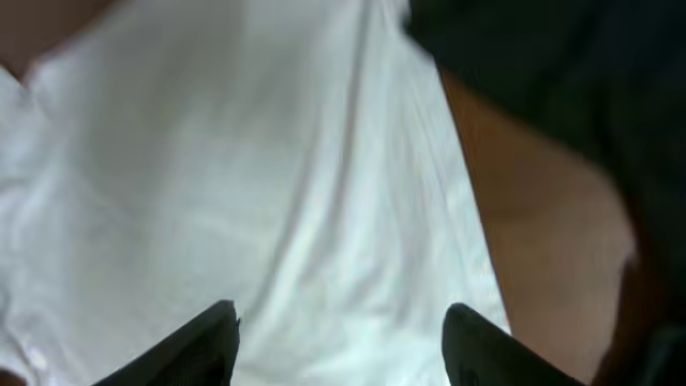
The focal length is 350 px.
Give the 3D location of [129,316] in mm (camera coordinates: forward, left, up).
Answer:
(386, 236, -140)

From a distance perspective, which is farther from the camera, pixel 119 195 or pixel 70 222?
pixel 70 222

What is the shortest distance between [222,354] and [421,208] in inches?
7.45

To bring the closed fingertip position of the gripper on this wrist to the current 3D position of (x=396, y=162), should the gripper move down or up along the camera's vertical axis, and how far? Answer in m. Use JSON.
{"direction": "up", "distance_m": 0.056}

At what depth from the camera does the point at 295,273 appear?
29.7cm

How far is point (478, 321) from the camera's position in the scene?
79mm

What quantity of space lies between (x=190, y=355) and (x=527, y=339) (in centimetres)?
24.4

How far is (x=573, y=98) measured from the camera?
0.670 feet

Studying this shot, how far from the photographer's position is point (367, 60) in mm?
246

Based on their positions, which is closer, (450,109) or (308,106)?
(450,109)

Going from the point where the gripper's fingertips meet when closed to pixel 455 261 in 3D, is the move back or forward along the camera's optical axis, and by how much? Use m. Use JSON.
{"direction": "forward", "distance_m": 0.152}

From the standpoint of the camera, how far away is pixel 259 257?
30.8 centimetres

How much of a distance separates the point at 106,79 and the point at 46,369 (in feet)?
1.337

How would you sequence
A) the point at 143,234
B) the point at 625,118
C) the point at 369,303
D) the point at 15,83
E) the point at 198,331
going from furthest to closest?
the point at 15,83
the point at 143,234
the point at 369,303
the point at 625,118
the point at 198,331

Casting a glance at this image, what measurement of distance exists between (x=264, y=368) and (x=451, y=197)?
23.8 cm

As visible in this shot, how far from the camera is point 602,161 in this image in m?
0.205

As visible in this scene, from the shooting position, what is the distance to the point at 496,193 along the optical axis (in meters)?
0.230

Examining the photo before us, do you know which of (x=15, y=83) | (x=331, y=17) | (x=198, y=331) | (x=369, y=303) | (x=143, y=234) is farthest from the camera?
(x=15, y=83)

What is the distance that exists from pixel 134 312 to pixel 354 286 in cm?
26.6

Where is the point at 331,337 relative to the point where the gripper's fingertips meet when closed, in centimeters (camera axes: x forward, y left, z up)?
(20.0, 0.7, -8.9)

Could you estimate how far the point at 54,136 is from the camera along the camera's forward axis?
0.383 m

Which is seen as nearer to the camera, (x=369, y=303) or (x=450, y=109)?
(x=450, y=109)

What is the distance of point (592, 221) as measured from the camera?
0.699ft

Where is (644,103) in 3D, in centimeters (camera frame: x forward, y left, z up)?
(19.3, -17.1, 4.9)

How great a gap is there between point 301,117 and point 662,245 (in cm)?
24.7

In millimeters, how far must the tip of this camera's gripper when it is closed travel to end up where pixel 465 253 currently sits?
173

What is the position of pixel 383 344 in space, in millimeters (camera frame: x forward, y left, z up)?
(279, -35, -123)
